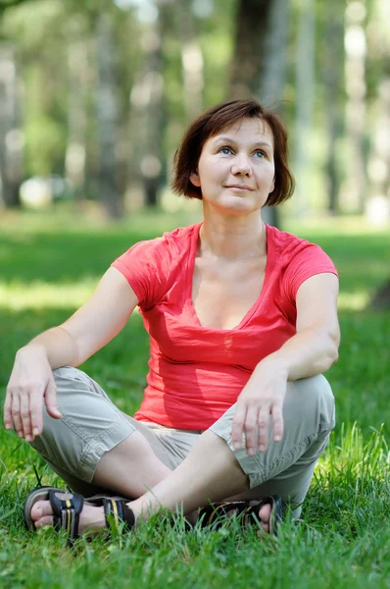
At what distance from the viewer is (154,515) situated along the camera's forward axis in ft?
9.95

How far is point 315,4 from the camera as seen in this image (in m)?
36.6

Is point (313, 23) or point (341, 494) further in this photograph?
point (313, 23)

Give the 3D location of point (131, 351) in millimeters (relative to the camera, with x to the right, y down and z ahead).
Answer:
(-445, 404, 7012)

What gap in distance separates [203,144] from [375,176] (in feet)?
83.4

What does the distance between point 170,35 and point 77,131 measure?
5924 mm

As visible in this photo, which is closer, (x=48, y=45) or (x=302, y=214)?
(x=302, y=214)

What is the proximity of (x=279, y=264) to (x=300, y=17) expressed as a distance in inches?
1329

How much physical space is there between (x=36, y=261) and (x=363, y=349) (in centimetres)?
807

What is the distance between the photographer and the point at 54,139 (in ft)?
149

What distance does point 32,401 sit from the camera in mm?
3000

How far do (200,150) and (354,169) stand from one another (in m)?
34.5

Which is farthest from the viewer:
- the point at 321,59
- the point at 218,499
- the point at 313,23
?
the point at 321,59

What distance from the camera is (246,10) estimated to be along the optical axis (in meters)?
11.8

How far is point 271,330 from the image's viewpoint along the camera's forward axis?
3.44m

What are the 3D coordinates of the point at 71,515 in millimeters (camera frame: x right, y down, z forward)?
(-375, 669, 3012)

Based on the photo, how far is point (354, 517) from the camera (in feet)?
10.6

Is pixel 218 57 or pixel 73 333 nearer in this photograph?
pixel 73 333

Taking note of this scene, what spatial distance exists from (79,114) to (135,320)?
114ft

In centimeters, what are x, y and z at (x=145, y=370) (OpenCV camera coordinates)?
(-32, 49, 643)

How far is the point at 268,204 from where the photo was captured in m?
3.88

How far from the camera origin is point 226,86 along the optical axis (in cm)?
1240

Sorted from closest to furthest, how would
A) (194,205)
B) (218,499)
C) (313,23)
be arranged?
(218,499) < (194,205) < (313,23)
